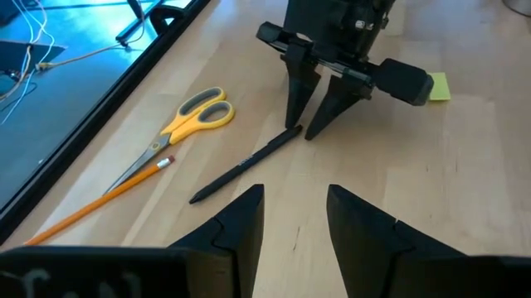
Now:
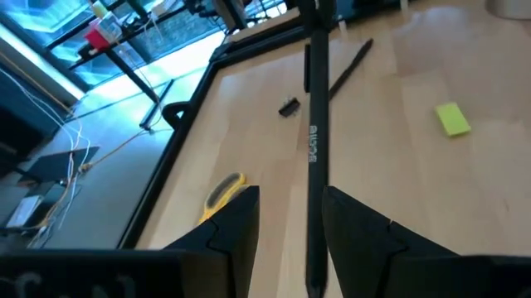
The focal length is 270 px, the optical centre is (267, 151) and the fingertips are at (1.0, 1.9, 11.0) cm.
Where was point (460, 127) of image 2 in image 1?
[441, 95]
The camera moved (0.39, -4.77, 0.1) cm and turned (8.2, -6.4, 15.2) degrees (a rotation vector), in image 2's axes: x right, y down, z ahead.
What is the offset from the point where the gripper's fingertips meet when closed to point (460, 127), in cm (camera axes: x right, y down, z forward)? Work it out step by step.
In image 1: (441, 95)
Lens distortion: small
Corrected for the turn = (441, 95) rotated by (-8.2, 6.4, -15.2) degrees = (463, 82)
Disparity in y = 82 - 127 = -45 px
Pixels from centre = 82 - 151 = -69 px
Depth = (focal length * move down - pixels from centre * move ahead) / disparity = (270 * (-4.77) - (-69) * 0.1) / (-45) = (-1287.9 - (-6.9)) / (-45) = -1281 / (-45) = 28.5 cm
Right of the camera ~ 20.6 cm
Down from the camera ~ -2.5 cm
From the fingertips = (right, down, depth) - fingertips = (20.6, -2.5, 28.5) - (1.0, 1.9, 11.0) = (19.6, -4.4, 17.5) cm
Between the fingers? no
